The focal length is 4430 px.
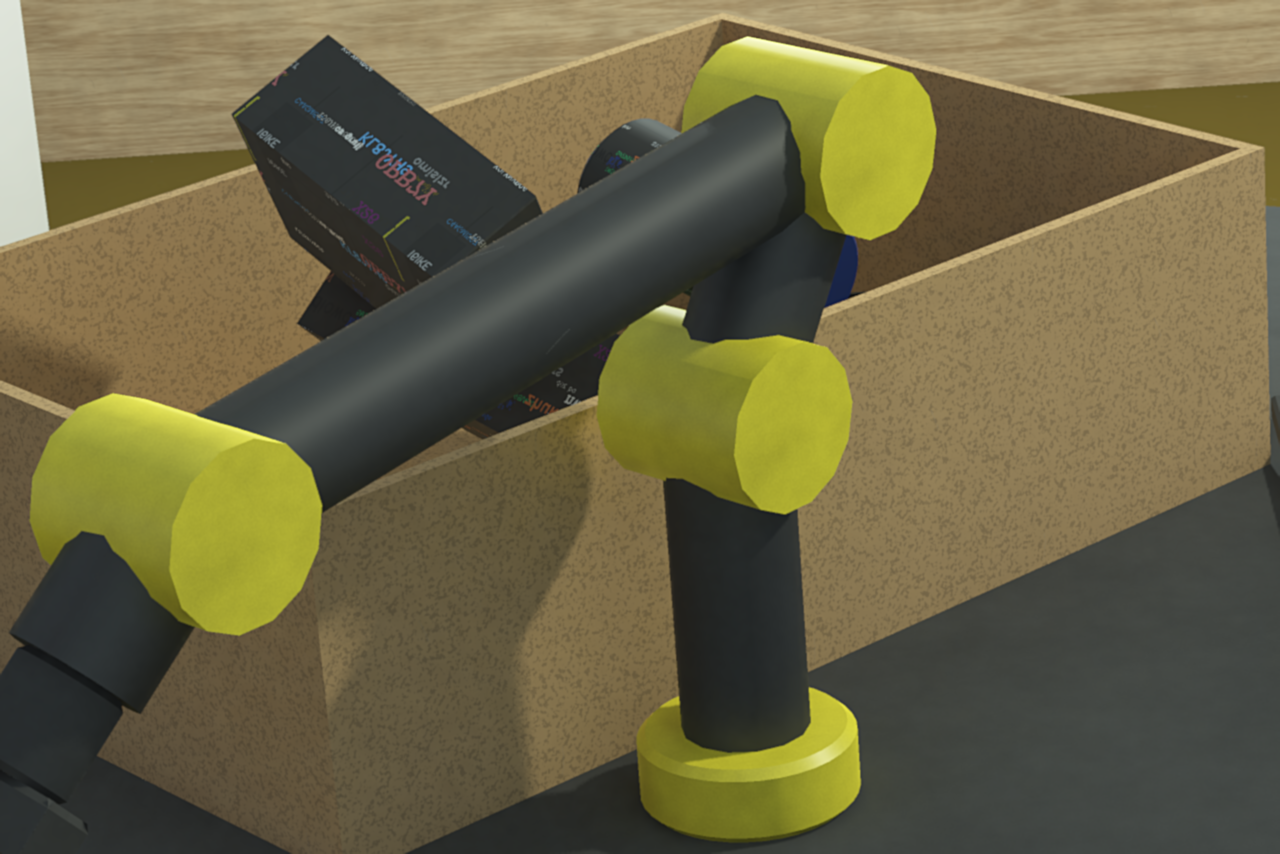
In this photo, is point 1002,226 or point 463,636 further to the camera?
point 1002,226

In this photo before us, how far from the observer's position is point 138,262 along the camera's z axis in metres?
2.248

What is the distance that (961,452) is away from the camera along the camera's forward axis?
2107mm

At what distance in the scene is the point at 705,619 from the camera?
1898 mm

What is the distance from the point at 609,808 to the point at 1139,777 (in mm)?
233

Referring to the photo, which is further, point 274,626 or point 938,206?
point 938,206

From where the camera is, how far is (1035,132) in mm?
2312

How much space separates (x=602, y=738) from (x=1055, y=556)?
29.3 cm

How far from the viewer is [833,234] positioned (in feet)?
6.141

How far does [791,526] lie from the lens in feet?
6.216

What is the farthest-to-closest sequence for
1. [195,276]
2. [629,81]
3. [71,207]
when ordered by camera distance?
[71,207] → [629,81] → [195,276]

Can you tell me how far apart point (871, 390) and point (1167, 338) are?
0.670 ft

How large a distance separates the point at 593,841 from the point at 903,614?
0.249m

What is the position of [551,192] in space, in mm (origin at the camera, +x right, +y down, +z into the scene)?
(-48, -128, 2424)

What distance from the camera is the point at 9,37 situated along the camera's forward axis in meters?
4.286

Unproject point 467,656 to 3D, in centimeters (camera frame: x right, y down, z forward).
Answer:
(-7.5, 10.0, 192.5)

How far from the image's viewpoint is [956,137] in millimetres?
2360
